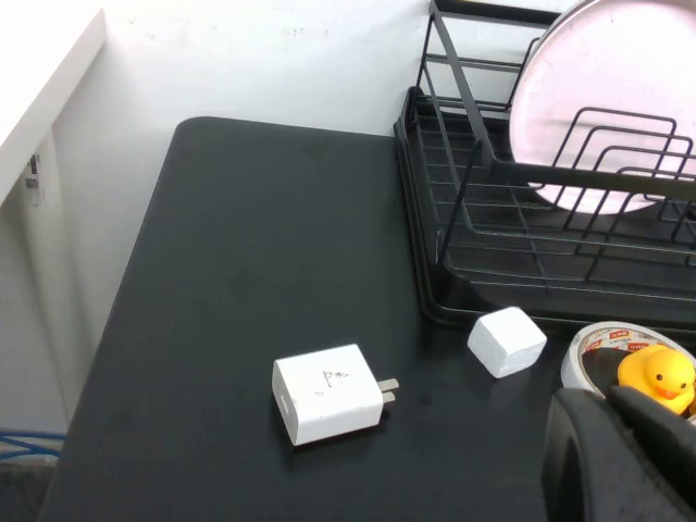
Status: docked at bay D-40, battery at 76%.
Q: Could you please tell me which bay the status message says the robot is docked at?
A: Bay D-40.
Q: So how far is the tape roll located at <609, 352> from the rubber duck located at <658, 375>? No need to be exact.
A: 6 centimeters.
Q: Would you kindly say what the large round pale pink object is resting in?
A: It is resting in the black dish rack.
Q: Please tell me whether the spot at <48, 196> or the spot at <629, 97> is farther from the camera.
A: The spot at <48, 196>.
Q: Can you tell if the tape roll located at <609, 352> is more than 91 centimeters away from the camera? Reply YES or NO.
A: NO.
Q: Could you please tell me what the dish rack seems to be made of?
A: It seems to be made of black metal wire, with a black tray underneath.
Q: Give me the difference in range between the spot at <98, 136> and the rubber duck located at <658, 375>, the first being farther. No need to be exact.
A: 30 centimeters.
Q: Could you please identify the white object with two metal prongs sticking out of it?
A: It looks like a white plug-in power adapter, such as a USB charger.
